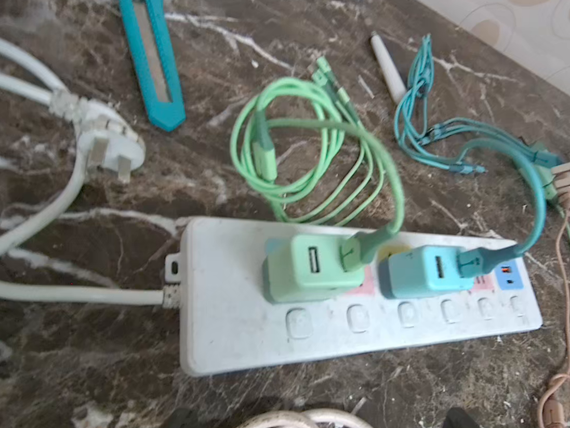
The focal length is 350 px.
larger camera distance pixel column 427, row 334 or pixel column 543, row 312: pixel column 543, row 312
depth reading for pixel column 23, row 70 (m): 0.23
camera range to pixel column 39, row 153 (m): 0.21
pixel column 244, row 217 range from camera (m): 0.25
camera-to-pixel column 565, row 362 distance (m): 0.32
